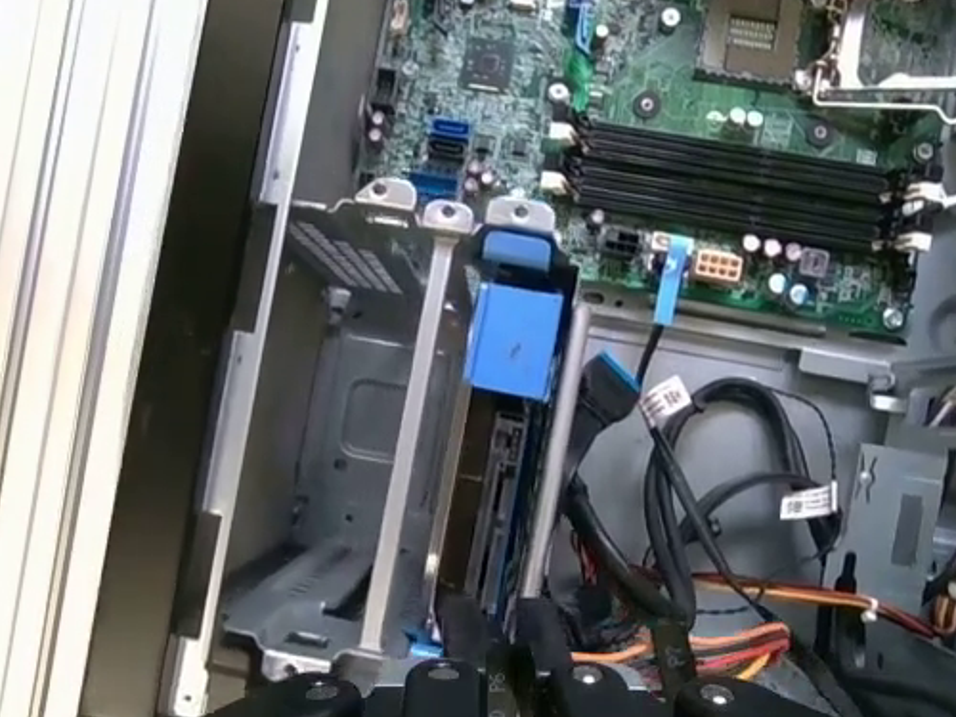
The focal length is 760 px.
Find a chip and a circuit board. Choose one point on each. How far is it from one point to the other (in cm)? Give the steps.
Chip: pixel (752, 25), depth ~ 32.2 cm
Circuit board: pixel (478, 48), depth ~ 33.0 cm
Difference in the image plane ~ 11.8 cm
Depth difference = 33.0 - 32.2 = 0.8 cm
Straight-line distance = sqrt(difference in the image plane**2 + depth difference**2) = sqrt(11.8**2 + 0.8**2) = 11.8 cm
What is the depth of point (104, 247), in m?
0.357
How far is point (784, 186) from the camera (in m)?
0.316
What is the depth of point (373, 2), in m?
0.306
